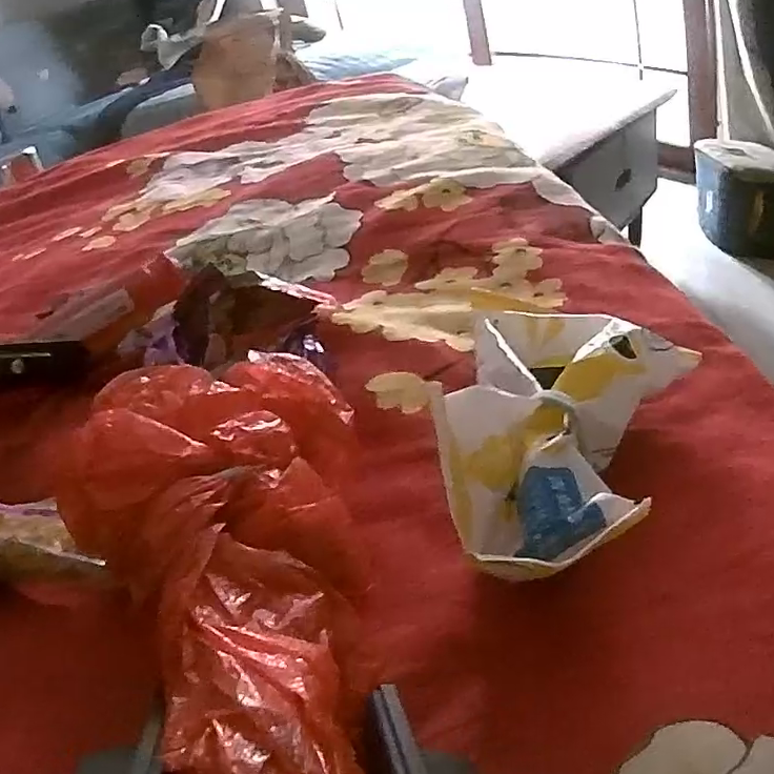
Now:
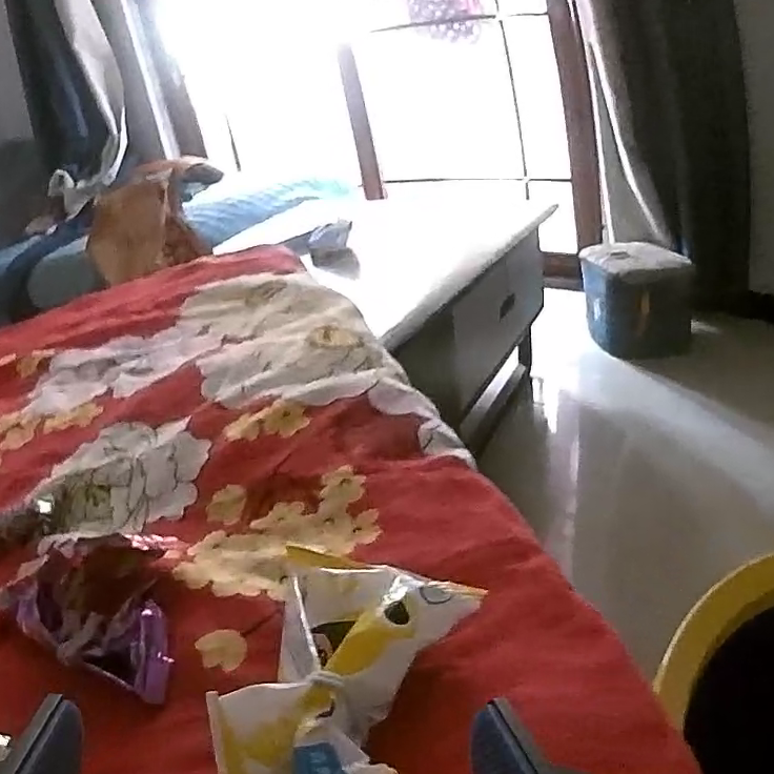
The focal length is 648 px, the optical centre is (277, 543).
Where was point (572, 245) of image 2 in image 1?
[685, 138]
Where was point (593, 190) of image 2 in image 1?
[710, 86]
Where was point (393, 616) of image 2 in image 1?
[620, 349]
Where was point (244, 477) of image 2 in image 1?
[404, 243]
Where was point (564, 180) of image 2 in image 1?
[680, 72]
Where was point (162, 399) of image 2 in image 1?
[299, 180]
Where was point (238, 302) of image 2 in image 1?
[369, 113]
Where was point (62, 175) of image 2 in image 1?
[156, 29]
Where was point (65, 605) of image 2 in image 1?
[209, 335]
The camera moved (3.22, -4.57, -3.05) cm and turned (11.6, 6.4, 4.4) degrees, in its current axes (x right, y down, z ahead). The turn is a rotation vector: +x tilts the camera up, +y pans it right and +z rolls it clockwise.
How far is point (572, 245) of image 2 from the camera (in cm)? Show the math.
Match in image 1: (685, 138)
Lens distortion: too large to triangulate
Depth by eye ≈ 188.5 cm
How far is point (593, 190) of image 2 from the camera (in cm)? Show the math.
Match in image 1: (710, 86)
Lens distortion: too large to triangulate
Depth by eye ≈ 168.5 cm
